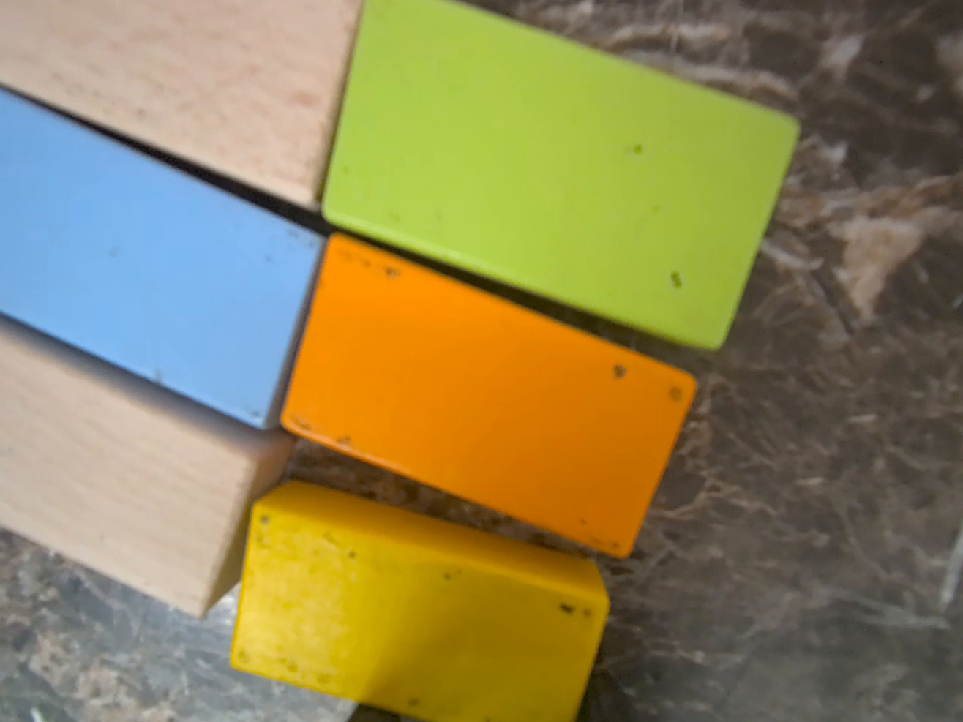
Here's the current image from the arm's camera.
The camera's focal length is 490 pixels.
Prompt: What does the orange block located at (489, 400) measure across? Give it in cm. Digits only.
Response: 2.9

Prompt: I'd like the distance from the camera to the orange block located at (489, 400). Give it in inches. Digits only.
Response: 2.9

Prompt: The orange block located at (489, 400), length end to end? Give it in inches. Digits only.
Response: 2.3

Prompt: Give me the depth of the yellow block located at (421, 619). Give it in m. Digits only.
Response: 0.080

